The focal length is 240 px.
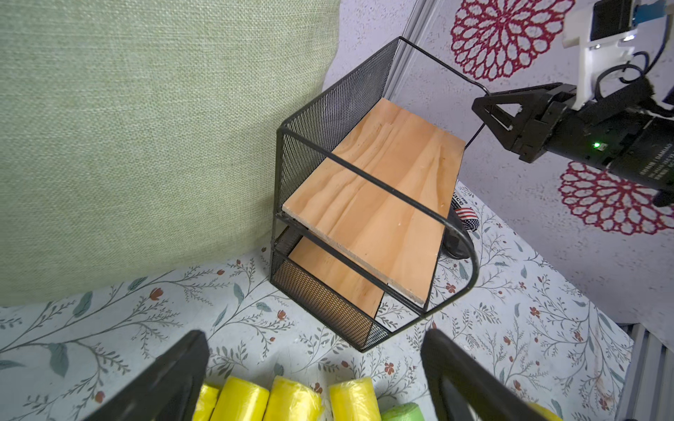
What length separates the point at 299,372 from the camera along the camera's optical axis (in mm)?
293

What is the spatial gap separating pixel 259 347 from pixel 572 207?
66.8 centimetres

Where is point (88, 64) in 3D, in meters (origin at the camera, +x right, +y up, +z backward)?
(-0.131, 0.077, -0.133)

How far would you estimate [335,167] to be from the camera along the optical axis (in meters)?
0.264

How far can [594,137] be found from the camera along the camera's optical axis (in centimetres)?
24.3

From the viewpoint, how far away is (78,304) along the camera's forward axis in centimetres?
27.9

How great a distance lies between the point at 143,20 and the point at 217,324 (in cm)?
29.4

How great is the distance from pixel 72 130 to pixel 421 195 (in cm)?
29.7

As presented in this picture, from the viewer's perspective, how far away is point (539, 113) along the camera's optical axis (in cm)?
27.0

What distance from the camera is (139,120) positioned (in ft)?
0.528

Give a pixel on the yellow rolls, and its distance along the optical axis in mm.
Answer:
[292,399], 243 mm

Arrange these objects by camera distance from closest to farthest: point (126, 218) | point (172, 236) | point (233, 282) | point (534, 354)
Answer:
point (126, 218) → point (172, 236) → point (233, 282) → point (534, 354)

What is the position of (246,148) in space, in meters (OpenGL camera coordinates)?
(-0.069, 0.052, -0.221)

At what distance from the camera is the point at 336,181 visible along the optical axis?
0.826 ft

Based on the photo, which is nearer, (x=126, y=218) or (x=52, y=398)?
(x=126, y=218)

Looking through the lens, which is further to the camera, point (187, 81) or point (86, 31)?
point (187, 81)

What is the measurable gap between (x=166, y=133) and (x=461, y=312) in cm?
46.6

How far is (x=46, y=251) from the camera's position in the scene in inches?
7.50
